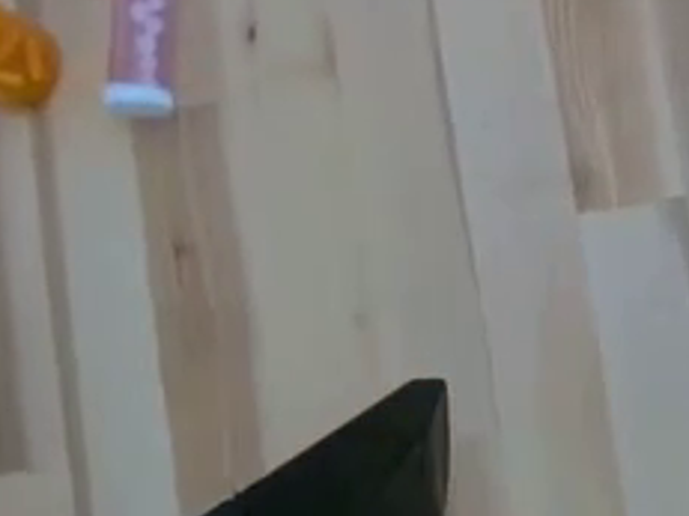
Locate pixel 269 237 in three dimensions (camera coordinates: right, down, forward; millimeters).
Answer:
(-28, -8, 409)

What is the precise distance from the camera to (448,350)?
1.261ft

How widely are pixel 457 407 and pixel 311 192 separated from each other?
10.5cm

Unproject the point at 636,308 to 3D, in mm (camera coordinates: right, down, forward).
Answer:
(114, 20, 364)

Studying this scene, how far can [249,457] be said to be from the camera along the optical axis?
1.326ft

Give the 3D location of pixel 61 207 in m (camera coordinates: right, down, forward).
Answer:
(-0.113, -0.021, 0.435)

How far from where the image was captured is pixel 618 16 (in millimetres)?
374

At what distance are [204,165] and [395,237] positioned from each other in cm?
8.6

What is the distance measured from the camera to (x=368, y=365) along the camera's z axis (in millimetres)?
393

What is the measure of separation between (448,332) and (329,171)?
0.08 m

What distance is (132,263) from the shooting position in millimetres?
424

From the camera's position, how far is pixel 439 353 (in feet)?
1.26

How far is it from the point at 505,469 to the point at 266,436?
0.318ft

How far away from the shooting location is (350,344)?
1.299ft

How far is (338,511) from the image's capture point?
7.5cm

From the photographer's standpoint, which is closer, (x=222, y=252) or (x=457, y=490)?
(x=457, y=490)

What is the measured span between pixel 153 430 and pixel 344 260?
104mm

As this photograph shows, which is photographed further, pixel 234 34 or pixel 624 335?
pixel 234 34

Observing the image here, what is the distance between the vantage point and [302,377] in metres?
0.40
